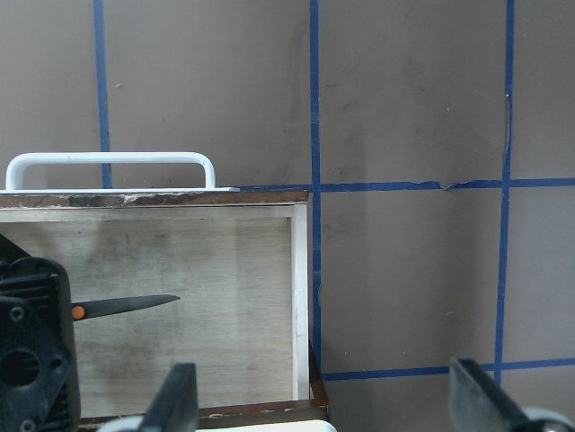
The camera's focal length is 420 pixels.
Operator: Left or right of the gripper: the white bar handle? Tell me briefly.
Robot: Left for the white bar handle.
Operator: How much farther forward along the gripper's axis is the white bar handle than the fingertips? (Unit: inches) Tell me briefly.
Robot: Roughly 6.9 in ahead of the tips.
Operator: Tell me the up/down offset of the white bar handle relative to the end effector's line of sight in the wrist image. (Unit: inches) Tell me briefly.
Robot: Looks like 3.3 in up.
